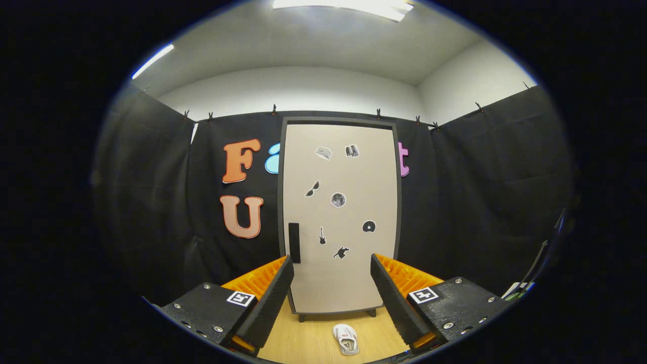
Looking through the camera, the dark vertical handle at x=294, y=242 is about 17.6 inches away.
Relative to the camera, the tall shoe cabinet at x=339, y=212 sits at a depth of 18.7 inches.
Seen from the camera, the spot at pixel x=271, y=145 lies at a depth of 38.2 inches.
